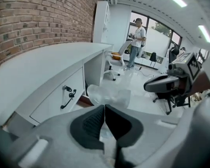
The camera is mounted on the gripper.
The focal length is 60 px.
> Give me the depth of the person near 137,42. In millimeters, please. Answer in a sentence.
The estimated depth of the person near 137,42 from the camera is 1378 mm.
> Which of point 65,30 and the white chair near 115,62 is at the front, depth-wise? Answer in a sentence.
Checking point 65,30 against the white chair near 115,62, the one with less depth is point 65,30.
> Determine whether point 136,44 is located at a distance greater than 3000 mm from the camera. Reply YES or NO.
NO
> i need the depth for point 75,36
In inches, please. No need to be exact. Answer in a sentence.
From the lens, point 75,36 is about 30 in away.
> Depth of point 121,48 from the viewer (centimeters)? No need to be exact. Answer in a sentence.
Measured from the camera, point 121,48 is 123 cm away.
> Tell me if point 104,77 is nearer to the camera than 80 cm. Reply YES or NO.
NO
